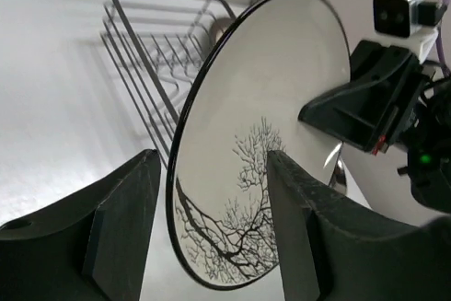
Operator: How far ahead of the fingertips is the plate at column 282, row 55, measured along the gripper's pointing direction (centimetres)? Number only.
Robot: 10.1
Operator: distance left right from fingers to the plate at column 282, row 55 (centimetres)?
Robot: right 4.3
